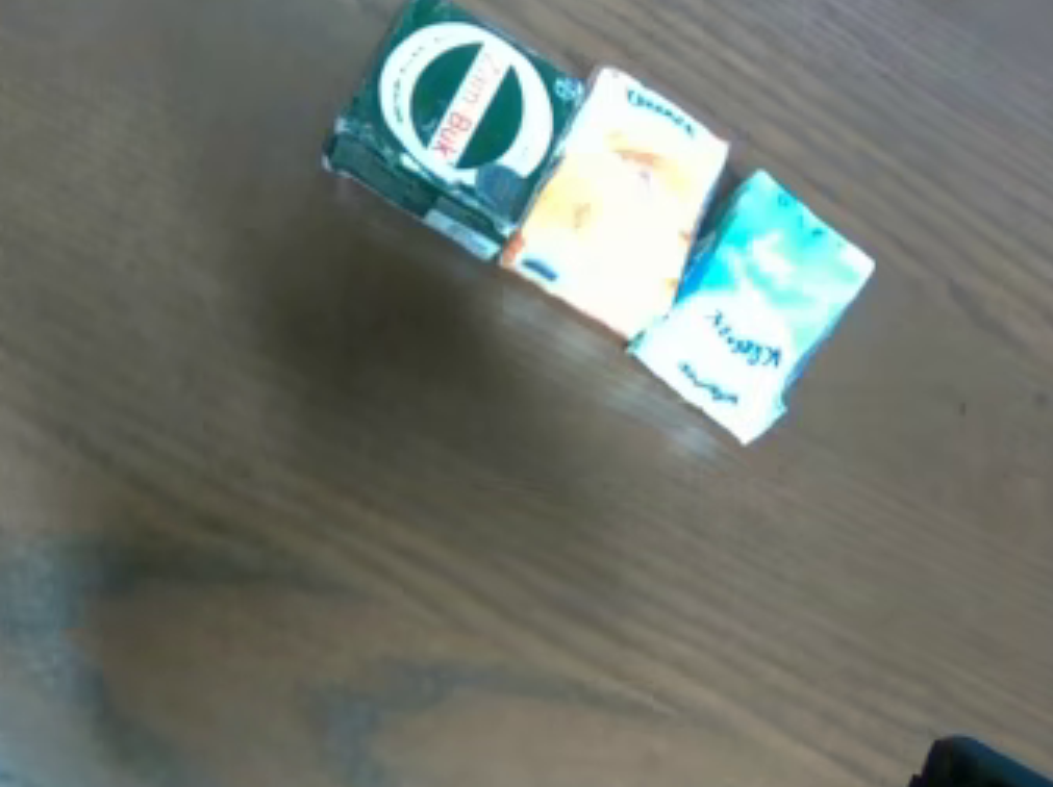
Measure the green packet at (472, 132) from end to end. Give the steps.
Physical span ≈ 6.0 cm
Opposite edges: (368, 72), (541, 173)
Span in pixels = √((541 − 368)² + (173 − 72)²) = 200 px
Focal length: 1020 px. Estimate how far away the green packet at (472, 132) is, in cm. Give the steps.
Distance = focal length × physical span / span in pixels = 1020 × 6.0 / 200 = 30.6 cm
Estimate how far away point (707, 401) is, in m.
0.33
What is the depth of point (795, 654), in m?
0.33
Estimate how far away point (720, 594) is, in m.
0.32
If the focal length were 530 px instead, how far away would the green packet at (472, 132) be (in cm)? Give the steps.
Distance = focal length × physical span / span in pixels = 530 × 6.0 / 200 = 15.9 cm
